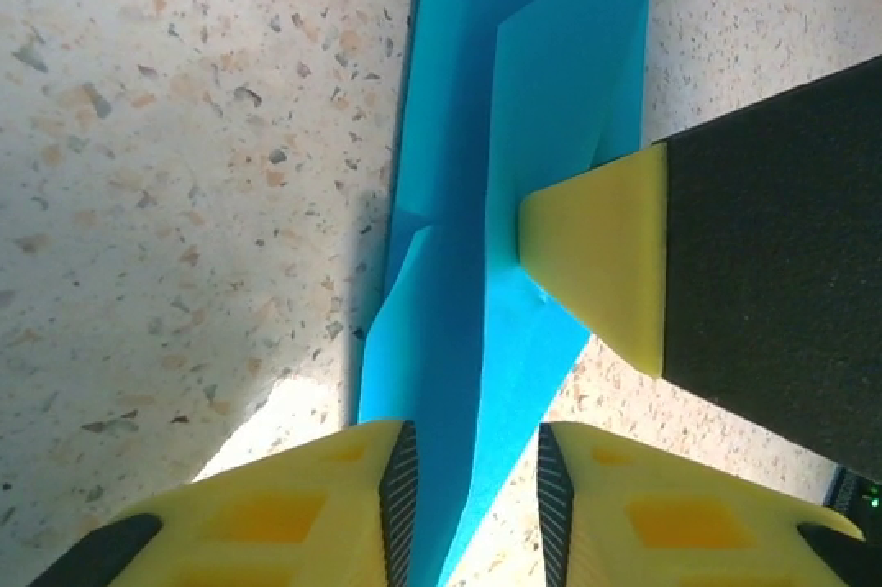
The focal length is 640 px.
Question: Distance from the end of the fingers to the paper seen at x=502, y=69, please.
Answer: 0.077 metres

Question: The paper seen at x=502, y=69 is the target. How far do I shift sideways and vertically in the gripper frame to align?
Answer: right: 0.005 metres and up: 0.039 metres

